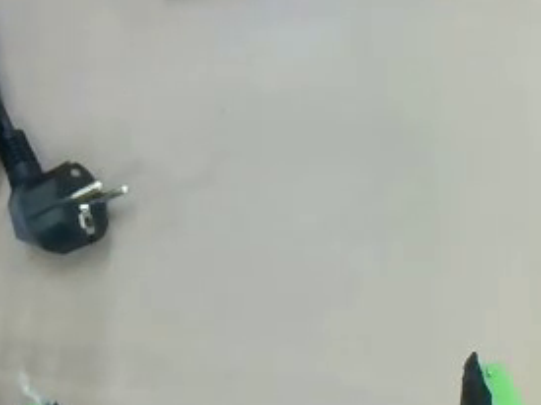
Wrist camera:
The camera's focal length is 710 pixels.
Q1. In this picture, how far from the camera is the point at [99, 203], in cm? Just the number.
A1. 31.0

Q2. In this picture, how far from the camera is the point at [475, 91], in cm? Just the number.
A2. 32.3

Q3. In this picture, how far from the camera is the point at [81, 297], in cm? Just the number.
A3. 32.3

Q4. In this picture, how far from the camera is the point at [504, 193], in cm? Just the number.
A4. 31.9

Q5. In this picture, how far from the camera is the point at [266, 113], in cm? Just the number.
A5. 32.6

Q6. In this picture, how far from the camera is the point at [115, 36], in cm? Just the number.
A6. 33.2

